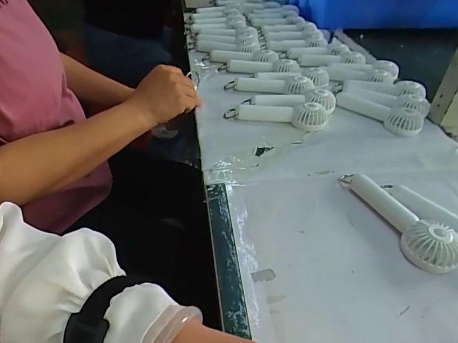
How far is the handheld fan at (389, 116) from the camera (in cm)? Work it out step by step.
Opposite edges: (336, 103), (423, 125)
True span ≈ 15.5 cm
Apparent span = √((423 - 336)² + (125 - 103)²) = 90 px
Focal length ≈ 360 px
Distance = focal length × true span / apparent span = 360 × 15.5 / 90 = 62.0 cm
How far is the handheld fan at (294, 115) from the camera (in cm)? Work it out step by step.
Opposite edges: (224, 116), (327, 116)
True span ≈ 17.1 cm
Apparent span = 327 - 224 = 103 px
Distance = focal length × true span / apparent span = 360 × 17.1 / 103 = 59.8 cm
